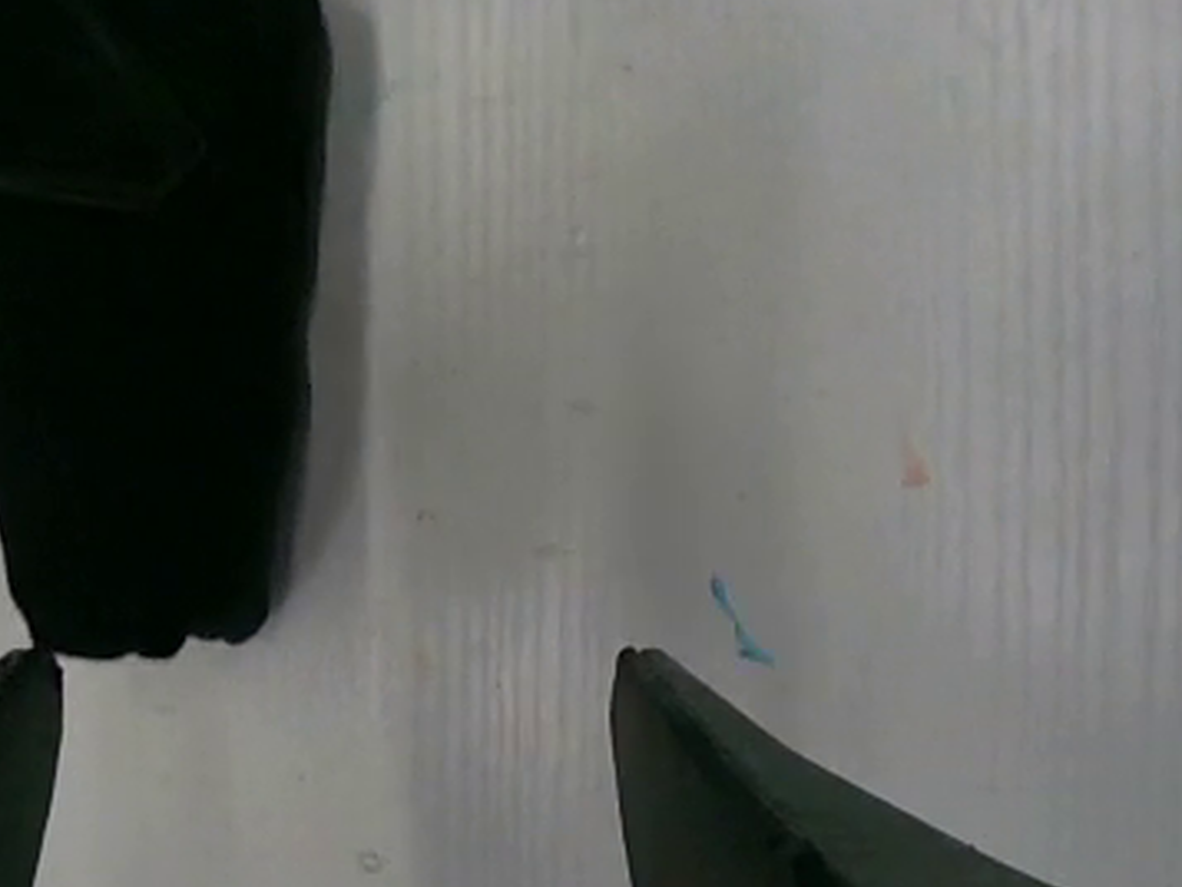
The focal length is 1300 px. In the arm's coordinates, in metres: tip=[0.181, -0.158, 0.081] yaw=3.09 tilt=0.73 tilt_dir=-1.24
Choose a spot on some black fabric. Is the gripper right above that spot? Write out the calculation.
Black fabric: pixel (137, 339)
Where the gripper would land: (494, 525)
Error right in the image ≈ -0.047 m
Error up in the image ≈ 0.033 m
Image right, in the arm's axes = (cos(yaw), sin(yaw)) = (cos(3.09), sin(3.09)) = (-0.999, 0.052)
Image up, in the arm's axes = (-sin(yaw), cos(yaw)) = (-0.052, -0.999)
Move = error right × image right + error up × image up = -0.047 × (-0.999, 0.052) + 0.033 × (-0.052, -0.999) = (0.045, -0.035) m
Goal = tip + move = (0.181, -0.158) + (0.045, -0.035) = (0.226, -0.193) m
Length of the move = √(0.045² + (-0.035)²) = 0.057 m
Lined up (within 0.02 m)? 0.057 ≥ 0.02, so no
